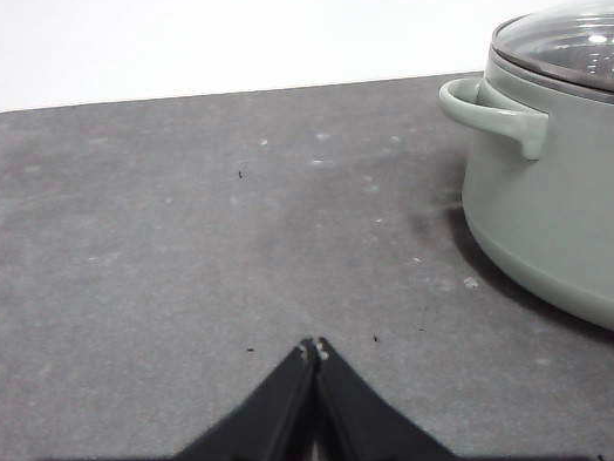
Q: Of the two, the surface at column 114, row 284 and the surface at column 368, row 329, which is closest to the camera?
A: surface at column 368, row 329
Q: Looking from the camera, how much further away is the surface at column 493, row 183 than the surface at column 363, row 391 (inches)? Just the number.
A: 8.3
Q: How far is the surface at column 368, row 329 located from the surface at column 493, row 183 (inches)? Just the number.
A: 4.4
Q: Depth-wise, which is further back, the surface at column 298, row 201 or the surface at column 422, row 97?
A: surface at column 422, row 97
Q: Q: distance between the surface at column 121, row 70 and the surface at column 114, row 284 (inches)? Just the number.
A: 18.5
Q: distance from camera to the surface at column 121, row 70 (inches)? Just the number.
A: 29.3
Q: What's the length of the vector from the surface at column 363, row 391 to the surface at column 298, row 201 (inches)? Just the number.
A: 14.5
